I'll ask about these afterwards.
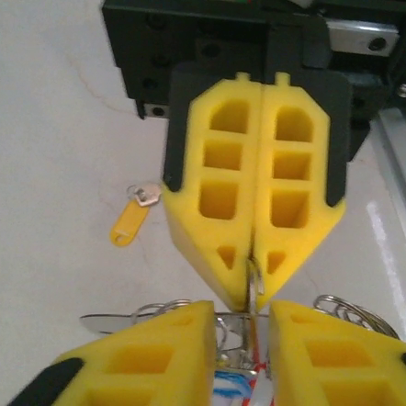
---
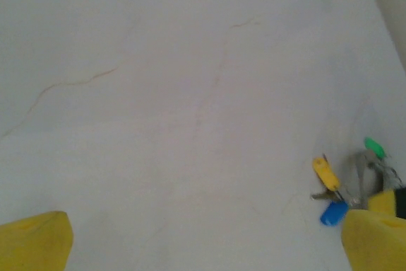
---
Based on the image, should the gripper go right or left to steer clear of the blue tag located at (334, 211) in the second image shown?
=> Left
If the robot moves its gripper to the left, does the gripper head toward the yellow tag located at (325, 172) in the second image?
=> No
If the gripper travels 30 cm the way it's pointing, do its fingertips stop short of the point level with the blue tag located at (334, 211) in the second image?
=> No
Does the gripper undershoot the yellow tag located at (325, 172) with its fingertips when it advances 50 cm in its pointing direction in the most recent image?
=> No
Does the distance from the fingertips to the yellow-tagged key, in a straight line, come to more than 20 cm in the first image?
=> Yes
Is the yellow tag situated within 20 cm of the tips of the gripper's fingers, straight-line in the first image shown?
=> No
